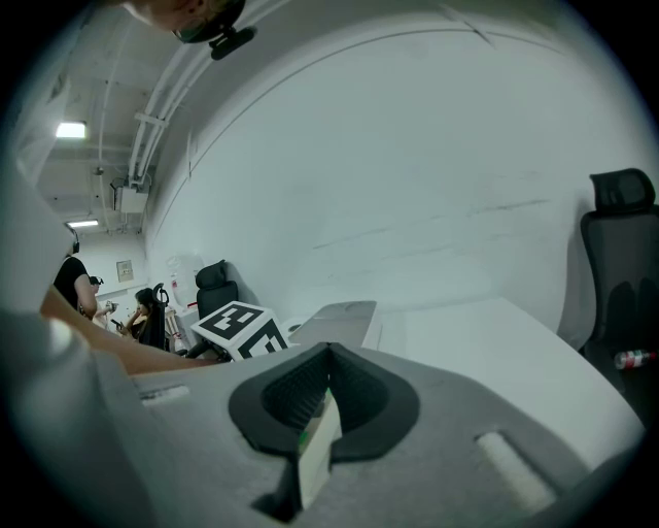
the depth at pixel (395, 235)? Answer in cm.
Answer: 52.2 cm
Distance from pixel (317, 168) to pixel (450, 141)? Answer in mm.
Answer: 529 mm
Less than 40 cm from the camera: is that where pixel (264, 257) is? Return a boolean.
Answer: False
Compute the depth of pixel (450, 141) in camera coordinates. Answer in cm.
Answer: 38.5 cm
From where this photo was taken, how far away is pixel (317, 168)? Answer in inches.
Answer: 23.5 in
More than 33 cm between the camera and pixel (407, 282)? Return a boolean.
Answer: True
